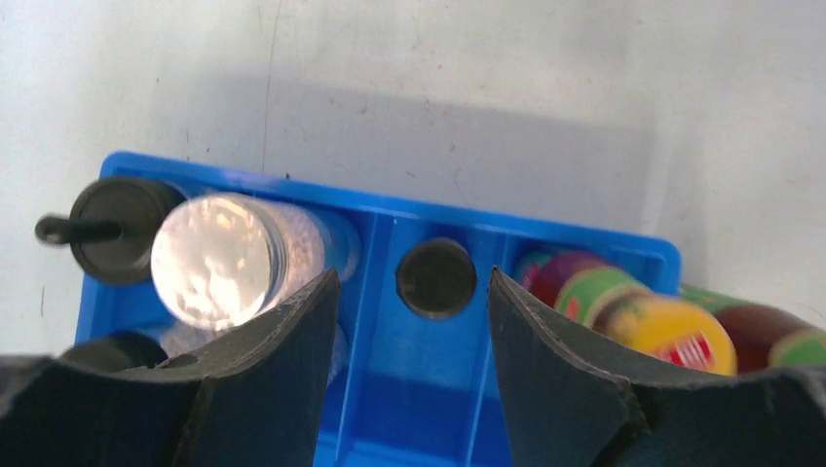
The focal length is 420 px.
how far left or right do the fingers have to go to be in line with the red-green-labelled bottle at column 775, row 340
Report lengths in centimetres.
right 16.3 centimetres

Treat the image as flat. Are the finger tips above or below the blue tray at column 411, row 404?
above

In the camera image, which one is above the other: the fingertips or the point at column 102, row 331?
the fingertips

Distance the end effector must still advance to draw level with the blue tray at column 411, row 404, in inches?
0.7 inches

